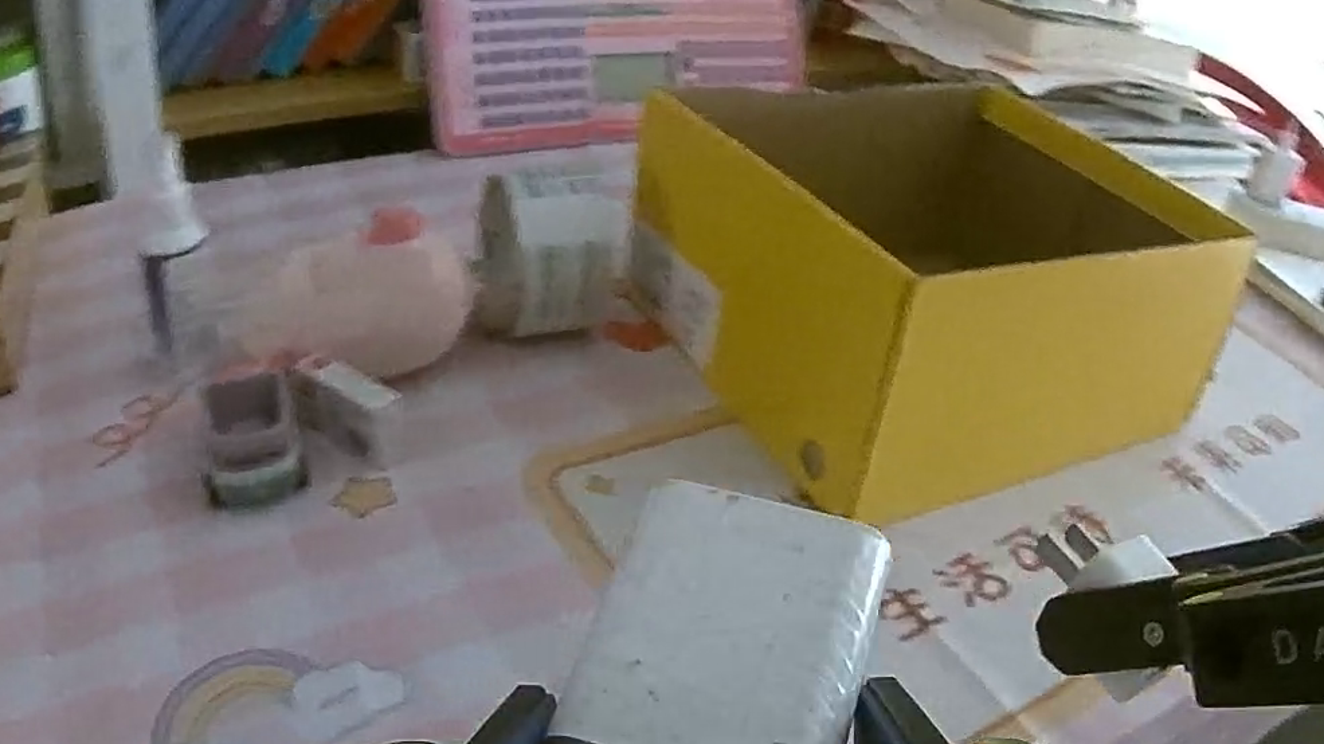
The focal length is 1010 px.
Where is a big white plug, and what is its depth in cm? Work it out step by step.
Location: (724, 665)
Edge pixels: (574, 658), (848, 732)
Size in pixels = sqrt((848 - 574)^2 + (732 - 658)^2) = 284 px
Real size ≈ 4.0 cm
Distance from the camera = focal length * real size / size in pixels = 1010 * 4.0 / 284 = 14.2 cm
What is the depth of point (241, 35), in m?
0.640
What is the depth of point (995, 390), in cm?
39.7
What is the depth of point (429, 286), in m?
0.420
